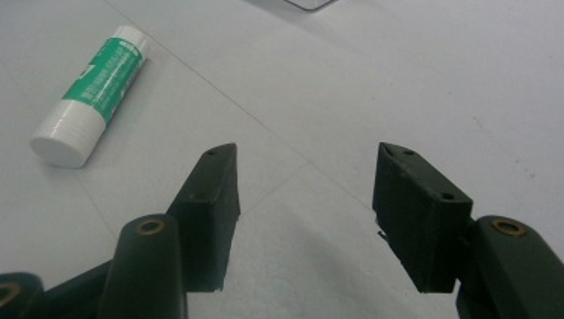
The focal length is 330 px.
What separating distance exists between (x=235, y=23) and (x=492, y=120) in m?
0.186

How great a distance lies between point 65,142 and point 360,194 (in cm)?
14.2

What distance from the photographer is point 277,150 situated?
17.4cm

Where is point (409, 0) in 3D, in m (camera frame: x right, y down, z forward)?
(0.103, -0.128, 0.262)

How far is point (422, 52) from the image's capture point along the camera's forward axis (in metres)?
0.221

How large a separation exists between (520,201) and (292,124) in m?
0.116

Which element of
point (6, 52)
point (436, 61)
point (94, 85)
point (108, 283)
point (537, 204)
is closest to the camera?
point (108, 283)

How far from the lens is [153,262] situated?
0.058m

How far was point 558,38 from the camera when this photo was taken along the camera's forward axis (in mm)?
227

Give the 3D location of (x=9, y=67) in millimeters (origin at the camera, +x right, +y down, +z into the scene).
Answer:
(-192, -65, 226)

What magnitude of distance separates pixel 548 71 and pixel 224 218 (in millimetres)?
232

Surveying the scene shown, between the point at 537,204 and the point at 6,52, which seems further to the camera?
the point at 6,52

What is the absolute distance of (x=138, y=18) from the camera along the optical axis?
259 millimetres

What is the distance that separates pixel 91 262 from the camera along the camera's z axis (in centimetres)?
14.0

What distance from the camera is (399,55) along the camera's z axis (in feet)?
0.721

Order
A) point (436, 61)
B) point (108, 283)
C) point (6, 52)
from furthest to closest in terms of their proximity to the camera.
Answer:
1. point (6, 52)
2. point (436, 61)
3. point (108, 283)

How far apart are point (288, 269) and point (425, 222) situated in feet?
0.247

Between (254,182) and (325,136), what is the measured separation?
0.047 m

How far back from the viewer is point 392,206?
0.092 m

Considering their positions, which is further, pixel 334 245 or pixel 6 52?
pixel 6 52

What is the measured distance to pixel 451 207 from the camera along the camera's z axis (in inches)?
2.77

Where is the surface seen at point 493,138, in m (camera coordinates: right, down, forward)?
(0.113, -0.011, 0.175)
